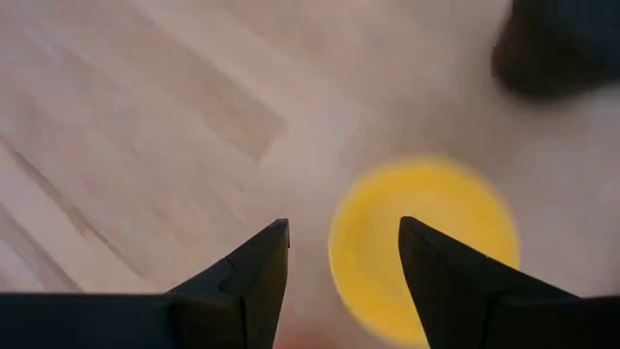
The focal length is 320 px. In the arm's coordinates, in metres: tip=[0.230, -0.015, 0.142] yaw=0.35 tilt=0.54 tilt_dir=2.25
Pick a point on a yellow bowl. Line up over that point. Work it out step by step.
Yellow bowl: at (422, 188)
Going straight down, the gripper lands at: (357, 227)
Gap right in the image ≈ 0.045 m
Gap up in the image ≈ 0.026 m
Image right, in the arm's axes = (cos(yaw), sin(yaw)) = (cos(0.35), sin(0.35)) = (0.939, 0.343)
Image up, in the arm's axes = (-sin(yaw), cos(yaw)) = (-0.343, 0.939)
Move = gap right · image right + gap up · image up = 0.045 · (0.939, 0.343) + 0.026 · (-0.343, 0.939) = (0.033, 0.040) m
Target = tip + move = (0.230, -0.015) + (0.033, 0.040) = (0.263, 0.025) m
Length of the move = √(0.033² + 0.040²) = 0.052 m
Already lined up (within 0.02 m)? 0.052 ≥ 0.02, so no
